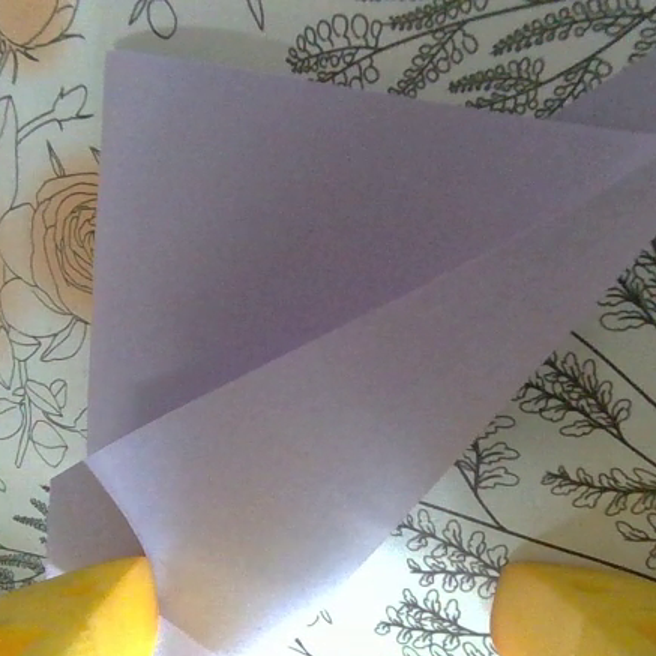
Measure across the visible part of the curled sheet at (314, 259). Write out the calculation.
Real size ~ 7.6 cm
Edge pixels: (106, 73), (490, 417)
Apparent size = sqrt((490 - 106)**2 + (417 - 73)**2) = 516 px
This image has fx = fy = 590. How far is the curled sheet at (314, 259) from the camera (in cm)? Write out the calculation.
Depth = focal length * real size / apparent size = 590 * 7.6 / 516 = 8.7 cm
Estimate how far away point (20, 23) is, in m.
0.091
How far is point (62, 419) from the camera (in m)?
0.113
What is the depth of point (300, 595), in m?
0.098
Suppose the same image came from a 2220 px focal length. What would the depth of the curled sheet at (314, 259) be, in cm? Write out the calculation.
Depth = focal length * real size / apparent size = 2220 * 7.6 / 516 = 32.7 cm
